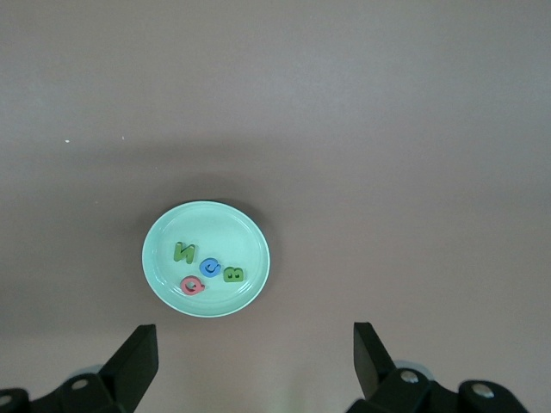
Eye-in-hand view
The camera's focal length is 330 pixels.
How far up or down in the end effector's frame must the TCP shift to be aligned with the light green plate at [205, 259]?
For the arm to point straight at the light green plate at [205, 259], its up/down shift in the gripper's frame is 6.8 centimetres down.
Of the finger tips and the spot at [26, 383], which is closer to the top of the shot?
The finger tips are nearer the top of the shot than the spot at [26, 383].
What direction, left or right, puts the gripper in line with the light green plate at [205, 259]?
Horizontally, the light green plate at [205, 259] is offset from the gripper to the left.
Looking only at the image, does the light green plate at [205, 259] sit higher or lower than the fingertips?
The light green plate at [205, 259] is higher in the image.
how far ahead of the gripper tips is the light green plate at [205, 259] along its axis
Only counting the approach direction, the light green plate at [205, 259] is forward of the fingertip plane by 37.5 centimetres.
